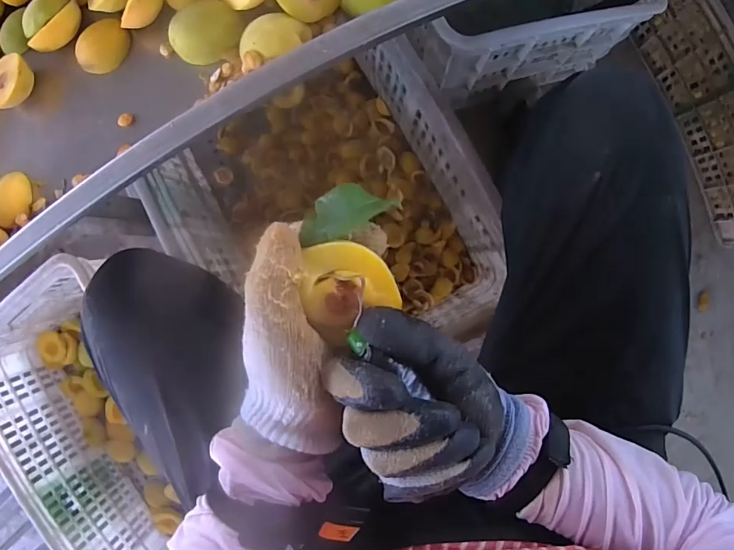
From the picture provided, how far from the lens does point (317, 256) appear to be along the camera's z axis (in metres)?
0.252

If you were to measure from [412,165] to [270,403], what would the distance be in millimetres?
559

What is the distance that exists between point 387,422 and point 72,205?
0.947ft

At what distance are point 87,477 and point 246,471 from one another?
65.8cm

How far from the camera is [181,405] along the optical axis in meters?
0.434

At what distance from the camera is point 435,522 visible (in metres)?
0.296

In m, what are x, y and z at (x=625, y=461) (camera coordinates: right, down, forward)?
(0.184, 0.120, 0.277)

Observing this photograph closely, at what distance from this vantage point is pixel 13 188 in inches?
14.33

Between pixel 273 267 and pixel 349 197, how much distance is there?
0.200ft

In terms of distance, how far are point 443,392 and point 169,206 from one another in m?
0.417

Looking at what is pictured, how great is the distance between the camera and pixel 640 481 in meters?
0.264

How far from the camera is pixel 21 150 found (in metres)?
0.379

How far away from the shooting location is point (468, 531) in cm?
29.0

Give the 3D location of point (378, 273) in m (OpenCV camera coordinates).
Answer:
(0.006, -0.001, 0.261)

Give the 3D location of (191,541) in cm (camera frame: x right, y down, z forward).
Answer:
(-10.9, 17.6, 26.6)

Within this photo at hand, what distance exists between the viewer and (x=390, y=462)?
0.240 m

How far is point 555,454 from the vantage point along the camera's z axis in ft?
0.878
